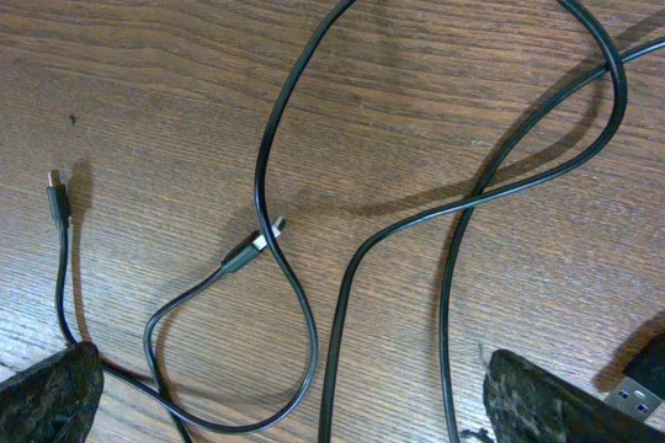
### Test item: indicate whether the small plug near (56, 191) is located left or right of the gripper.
left

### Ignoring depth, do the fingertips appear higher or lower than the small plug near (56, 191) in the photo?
lower

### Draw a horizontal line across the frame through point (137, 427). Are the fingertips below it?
no

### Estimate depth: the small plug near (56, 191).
about 18.8 centimeters

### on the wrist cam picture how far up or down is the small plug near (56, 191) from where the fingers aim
up by 0.6 centimeters

